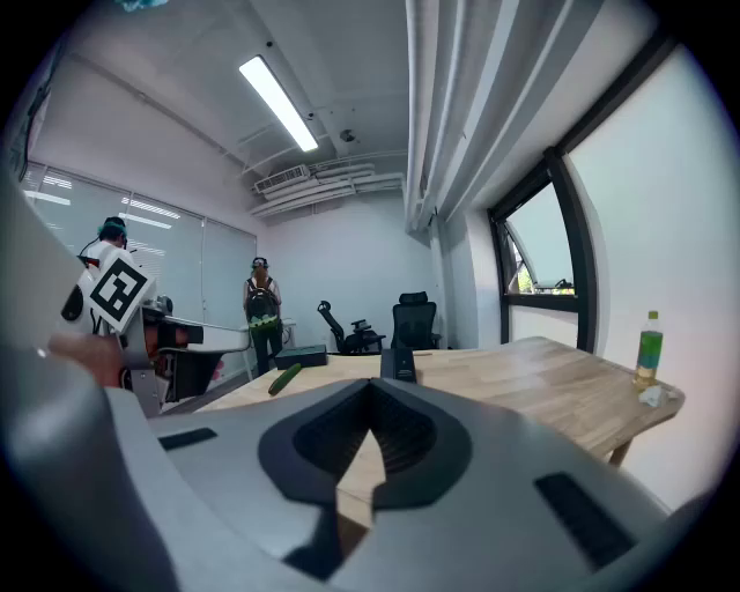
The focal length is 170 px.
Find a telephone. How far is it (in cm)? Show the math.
Position in the image: (398, 365)
Edge pixels: (380, 365), (414, 365)
Span in pixels = 414 - 380 = 34 px
True span: about 11.3 cm
Distance = focal length * true span / span in pixels = 170 * 11.3 / 34 = 56.5 cm
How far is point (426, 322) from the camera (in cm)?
179.8
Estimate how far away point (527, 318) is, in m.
1.115
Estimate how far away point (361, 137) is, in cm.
195.4
